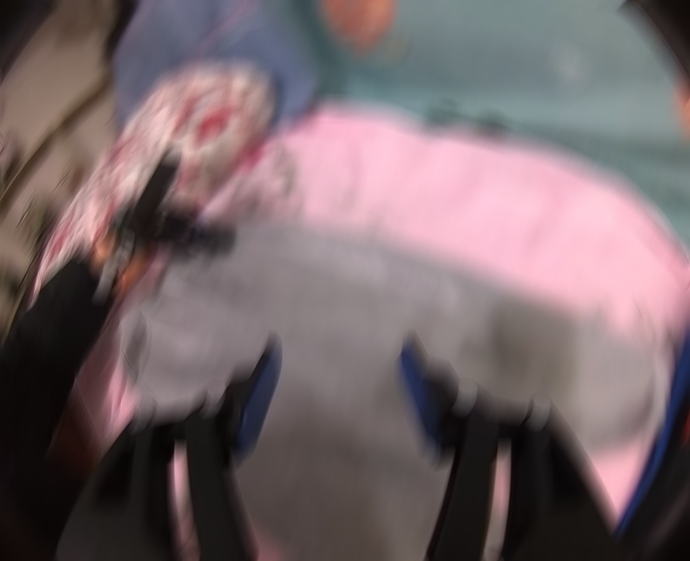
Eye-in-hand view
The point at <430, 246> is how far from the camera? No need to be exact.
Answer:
26 cm
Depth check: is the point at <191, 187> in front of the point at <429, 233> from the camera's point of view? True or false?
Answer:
False
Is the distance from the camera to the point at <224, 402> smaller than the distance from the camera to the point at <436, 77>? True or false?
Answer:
True
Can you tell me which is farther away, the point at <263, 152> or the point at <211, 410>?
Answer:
The point at <263, 152>
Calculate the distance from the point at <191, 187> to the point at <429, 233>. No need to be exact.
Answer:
41 cm
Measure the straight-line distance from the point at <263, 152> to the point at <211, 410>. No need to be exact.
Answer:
47 cm
